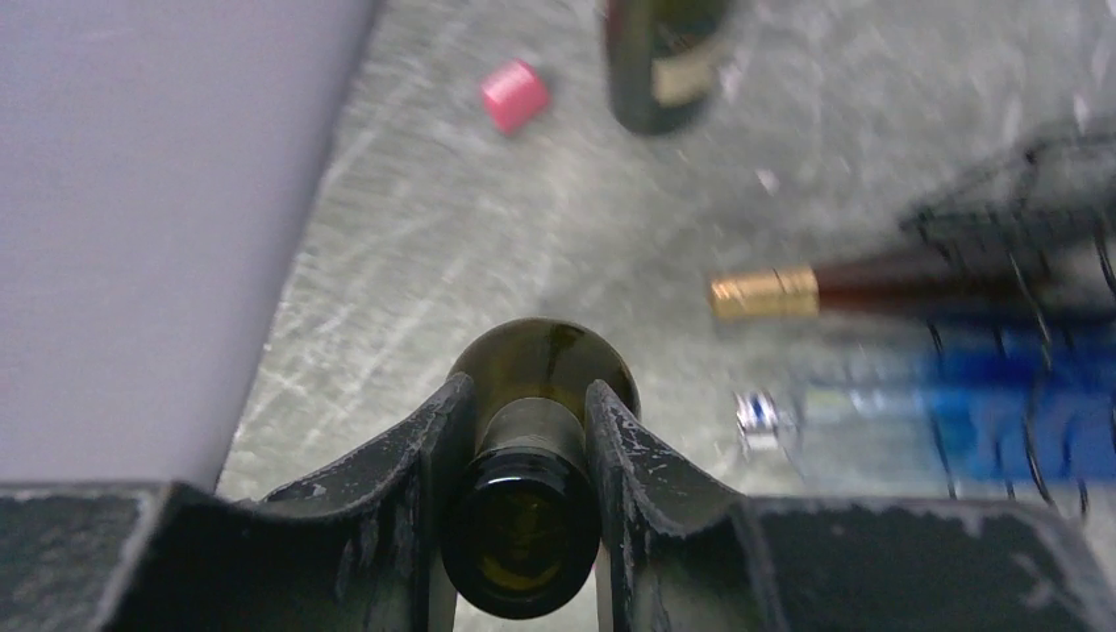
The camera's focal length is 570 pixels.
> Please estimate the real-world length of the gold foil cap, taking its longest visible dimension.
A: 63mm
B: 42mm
A
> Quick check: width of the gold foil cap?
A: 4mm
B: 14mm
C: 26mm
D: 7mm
C
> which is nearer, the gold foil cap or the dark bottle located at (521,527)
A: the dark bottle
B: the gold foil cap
A
